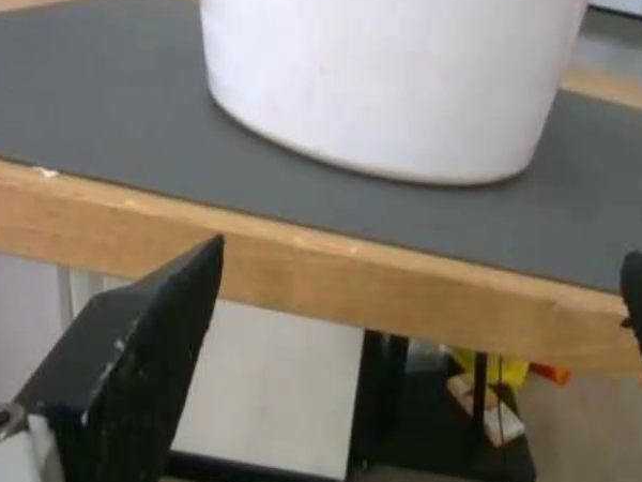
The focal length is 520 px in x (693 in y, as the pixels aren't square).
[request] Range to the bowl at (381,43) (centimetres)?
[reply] Close to 21.6 cm.
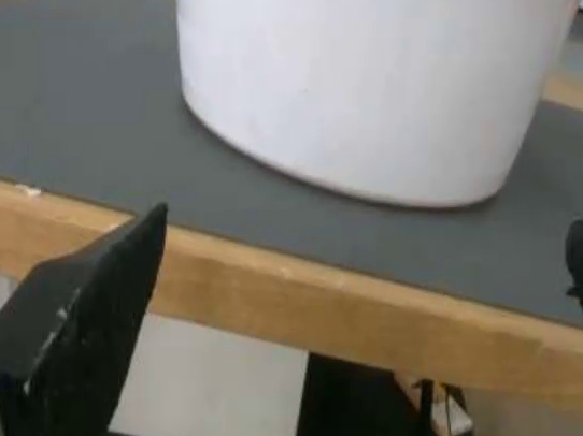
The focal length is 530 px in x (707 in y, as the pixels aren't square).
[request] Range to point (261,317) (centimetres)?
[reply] Close to 19.0 cm.
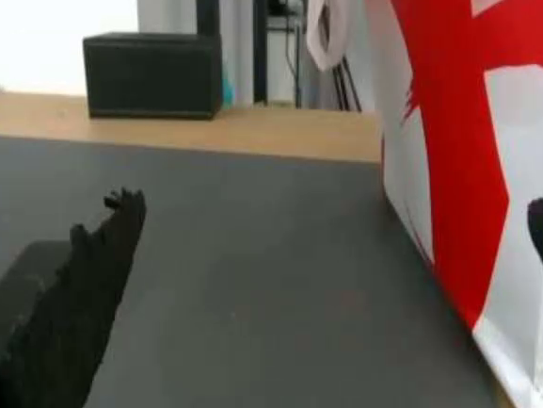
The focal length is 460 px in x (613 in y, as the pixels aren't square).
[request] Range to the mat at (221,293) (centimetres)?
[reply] Close to 32.1 cm.
